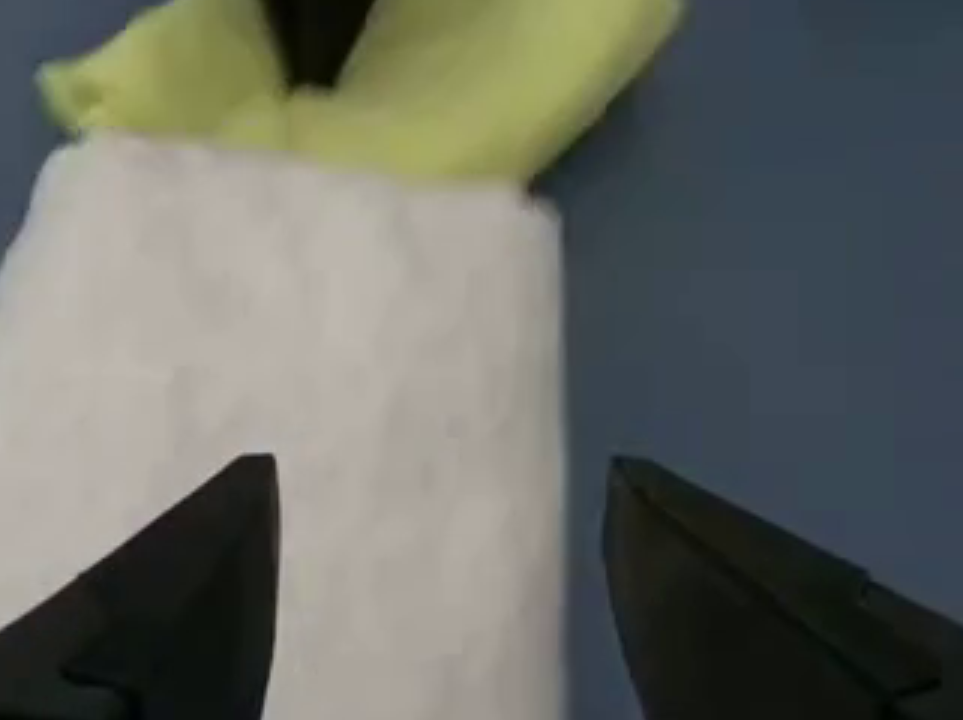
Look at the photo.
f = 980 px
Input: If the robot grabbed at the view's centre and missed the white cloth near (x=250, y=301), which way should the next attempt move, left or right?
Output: left
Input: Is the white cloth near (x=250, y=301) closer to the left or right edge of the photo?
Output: left
